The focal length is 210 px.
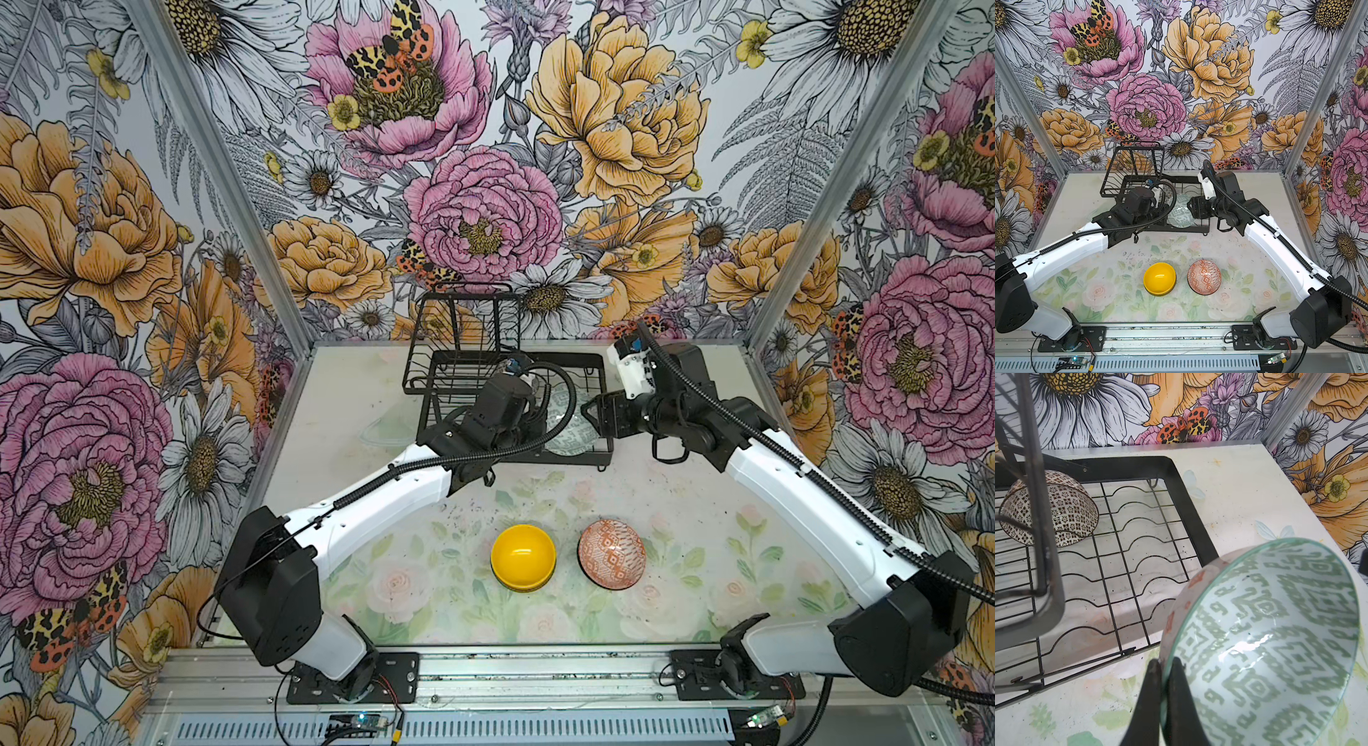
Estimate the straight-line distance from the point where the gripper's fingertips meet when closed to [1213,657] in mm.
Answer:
59

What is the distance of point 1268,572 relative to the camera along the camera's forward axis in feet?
0.44

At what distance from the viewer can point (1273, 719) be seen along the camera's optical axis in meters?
0.14

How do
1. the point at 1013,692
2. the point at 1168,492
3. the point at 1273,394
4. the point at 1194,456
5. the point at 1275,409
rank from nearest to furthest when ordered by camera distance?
the point at 1013,692 < the point at 1168,492 < the point at 1194,456 < the point at 1273,394 < the point at 1275,409

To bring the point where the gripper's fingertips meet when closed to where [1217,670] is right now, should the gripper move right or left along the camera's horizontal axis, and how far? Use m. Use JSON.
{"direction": "right", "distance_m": 0.032}

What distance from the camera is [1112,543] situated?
32.7 centimetres

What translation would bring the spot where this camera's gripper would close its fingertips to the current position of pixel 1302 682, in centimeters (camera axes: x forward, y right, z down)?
(4.6, 8.5, 2.5)

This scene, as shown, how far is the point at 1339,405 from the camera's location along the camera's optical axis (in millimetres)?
529

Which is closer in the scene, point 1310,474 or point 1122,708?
point 1122,708

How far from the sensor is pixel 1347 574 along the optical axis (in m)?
0.12

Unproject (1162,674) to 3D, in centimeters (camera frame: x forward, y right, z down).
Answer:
(8.3, -0.8, 4.2)

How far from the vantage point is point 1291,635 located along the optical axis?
0.15m

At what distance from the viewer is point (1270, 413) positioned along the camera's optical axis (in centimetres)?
61.1

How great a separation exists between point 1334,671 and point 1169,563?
247 mm

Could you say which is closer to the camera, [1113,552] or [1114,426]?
[1113,552]

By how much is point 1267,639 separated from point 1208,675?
0.05 metres

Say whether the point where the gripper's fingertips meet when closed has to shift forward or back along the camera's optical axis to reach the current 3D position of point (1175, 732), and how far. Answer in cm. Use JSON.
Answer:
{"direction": "back", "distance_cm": 3.4}

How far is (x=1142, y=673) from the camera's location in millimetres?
285

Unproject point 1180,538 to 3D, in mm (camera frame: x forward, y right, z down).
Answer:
(367, -3, -34)

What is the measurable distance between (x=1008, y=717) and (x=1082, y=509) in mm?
238

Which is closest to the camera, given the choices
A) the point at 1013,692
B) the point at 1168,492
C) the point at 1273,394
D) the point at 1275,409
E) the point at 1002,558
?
the point at 1013,692

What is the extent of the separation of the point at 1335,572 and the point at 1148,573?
0.823ft

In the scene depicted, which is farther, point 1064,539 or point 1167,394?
point 1167,394

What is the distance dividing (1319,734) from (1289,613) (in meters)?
0.06

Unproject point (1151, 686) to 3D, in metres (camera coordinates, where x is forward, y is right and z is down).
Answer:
(0.076, -0.011, 0.043)

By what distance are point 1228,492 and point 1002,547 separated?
44.5 centimetres

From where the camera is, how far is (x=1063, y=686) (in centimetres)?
25.0
